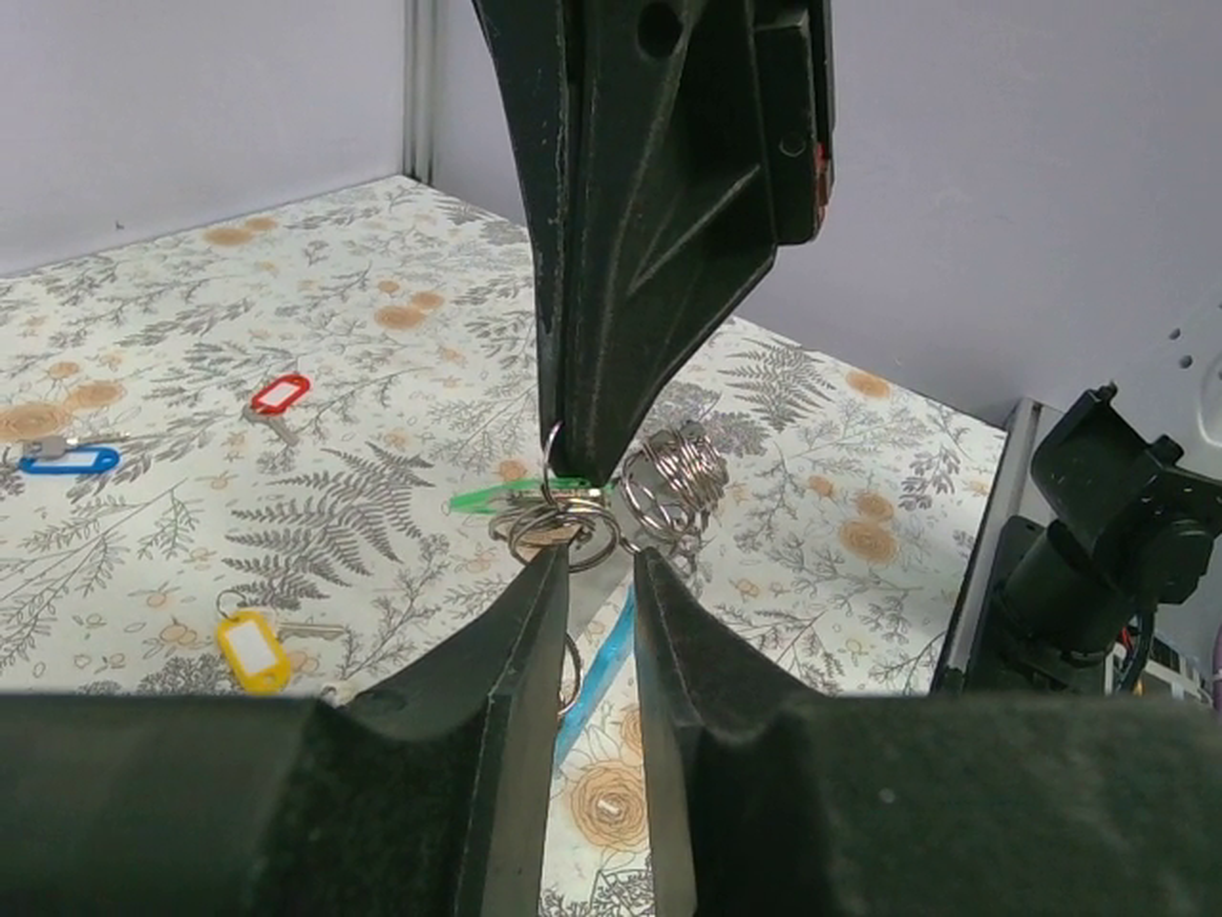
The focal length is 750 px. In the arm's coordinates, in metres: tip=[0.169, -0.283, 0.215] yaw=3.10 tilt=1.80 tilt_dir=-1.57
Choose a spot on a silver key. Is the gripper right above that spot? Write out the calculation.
Silver key: pixel (252, 415)
Going straight down, the gripper lands: below the picture
Offset right in the picture ≈ -0.197 m
Offset up in the picture ≈ 0.302 m
Picture right, in the arm's axes = (cos(yaw), sin(yaw)) = (cos(3.10), sin(3.10)) = (-0.999, 0.042)
Picture up, in the arm's axes = (-sin(yaw), cos(yaw)) = (-0.042, -0.999)
Move = offset right * picture right + offset up * picture up = -0.197 * (-0.999, 0.042) + 0.302 * (-0.042, -0.999) = (0.184, -0.310) m
Goal = tip + move = (0.169, -0.283) + (0.184, -0.310) = (0.353, -0.593) m
Length of the move = sqrt(0.184^2 + (-0.310)^2) = 0.360 m
Lined up (within 0.02 m)? 0.360 >= 0.02, so no
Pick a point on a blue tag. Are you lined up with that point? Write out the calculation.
Blue tag: pixel (104, 457)
Going straight down, the gripper lands: below the picture
Offset right in the picture ≈ -0.259 m
Offset up in the picture ≈ 0.241 m
Picture right, in the arm's axes = (cos(yaw), sin(yaw)) = (cos(3.10), sin(3.10)) = (-0.999, 0.042)
Picture up, in the arm's axes = (-sin(yaw), cos(yaw)) = (-0.042, -0.999)
Move = offset right * picture right + offset up * picture up = -0.259 * (-0.999, 0.042) + 0.241 * (-0.042, -0.999) = (0.249, -0.252) m
Goal = tip + move = (0.169, -0.283) + (0.249, -0.252) = (0.418, -0.535) m
Length of the move = sqrt(0.249^2 + (-0.252)^2) = 0.354 m
Lined up (within 0.02 m)? 0.354 >= 0.02, so no
